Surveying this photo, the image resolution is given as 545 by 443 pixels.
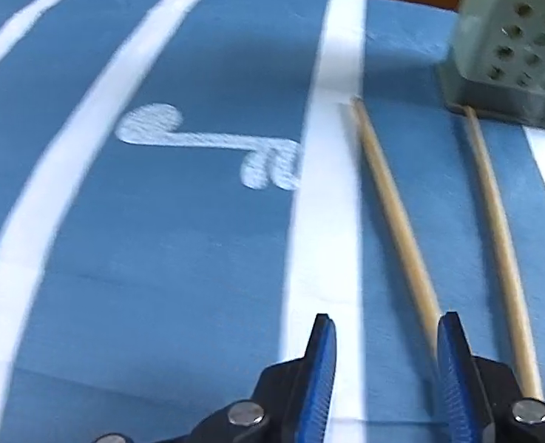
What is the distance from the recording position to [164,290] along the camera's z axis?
167 mm

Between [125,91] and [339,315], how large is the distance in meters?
0.17

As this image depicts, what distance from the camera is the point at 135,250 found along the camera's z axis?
0.587 ft

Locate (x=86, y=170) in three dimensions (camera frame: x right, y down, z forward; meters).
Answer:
(-0.091, -0.024, 0.206)

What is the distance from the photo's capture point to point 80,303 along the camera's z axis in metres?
0.16

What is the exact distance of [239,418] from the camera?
0.256ft

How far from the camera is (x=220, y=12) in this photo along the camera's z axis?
1.006ft

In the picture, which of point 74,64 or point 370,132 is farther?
point 74,64

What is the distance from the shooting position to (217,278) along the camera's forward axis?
0.17 m

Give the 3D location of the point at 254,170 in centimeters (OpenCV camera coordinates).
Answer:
(-0.9, -2.3, 20.8)

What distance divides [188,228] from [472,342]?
12.1 centimetres

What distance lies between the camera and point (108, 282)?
169mm

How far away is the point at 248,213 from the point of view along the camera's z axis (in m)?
0.19

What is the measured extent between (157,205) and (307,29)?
0.17m

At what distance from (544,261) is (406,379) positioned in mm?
90

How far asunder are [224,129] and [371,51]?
12.3 centimetres

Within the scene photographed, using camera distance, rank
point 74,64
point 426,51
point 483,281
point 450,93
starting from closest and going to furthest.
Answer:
point 483,281 < point 450,93 < point 74,64 < point 426,51

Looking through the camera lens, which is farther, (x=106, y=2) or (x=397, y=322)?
(x=106, y=2)

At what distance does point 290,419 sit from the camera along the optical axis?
7.8cm

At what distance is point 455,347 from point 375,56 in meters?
0.23

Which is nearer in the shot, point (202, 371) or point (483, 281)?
point (202, 371)

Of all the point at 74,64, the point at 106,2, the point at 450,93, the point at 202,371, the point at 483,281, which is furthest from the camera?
the point at 106,2

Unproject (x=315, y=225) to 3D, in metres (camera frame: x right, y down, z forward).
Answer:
(0.018, 0.002, 0.188)
